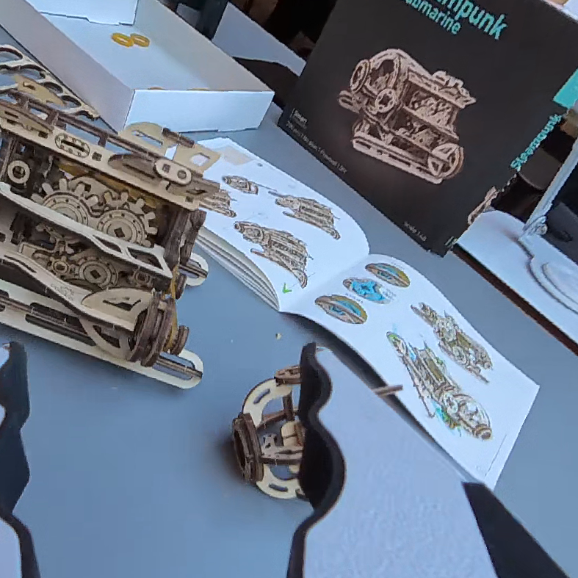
Q1. The spot at 474,465 closer than the big wooden model at pixel 70,246? Reply YES or NO.
A1. NO.

Q2. The spot at 241,150 closer than the spot at 193,145? Reply YES or NO.
A2. NO.

Q3. The spot at 34,377 closer than the spot at 334,307? Reply YES or NO.
A3. YES.

Q4. The spot at 264,552 closer than the spot at 220,290? Reply YES or NO.
A4. YES.

Q5. Distance between the big wooden model at pixel 70,246 and the spot at 220,290 please
Answer in cm. Reply in plain English.
A5. Straight line: 11.8 centimetres.

Q6. For the log: distance between the spot at 241,150 and the spot at 264,552 in cm? Reply in plain English.
A6. My estimate is 34.5 centimetres.

Q7. What distance separates the spot at 34,377 from the spot at 334,307 in cm? Reply in plain English.
A7. Roughly 19.3 centimetres.

